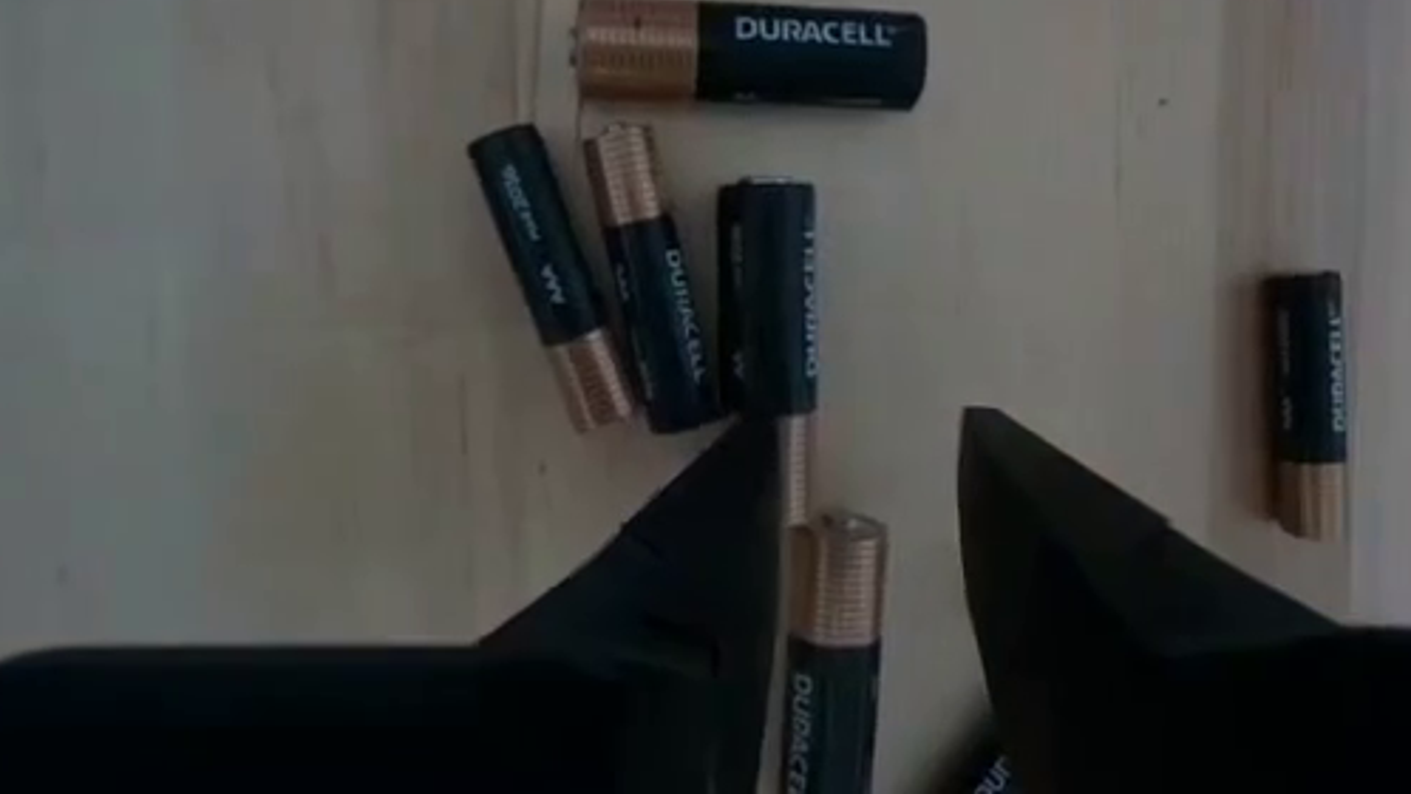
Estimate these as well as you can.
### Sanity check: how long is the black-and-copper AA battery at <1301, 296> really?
The object referred to as the black-and-copper AA battery at <1301, 296> is roughly 4.3 cm long.

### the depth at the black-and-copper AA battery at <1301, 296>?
The black-and-copper AA battery at <1301, 296> lies at roughly 14.5 cm from the camera.

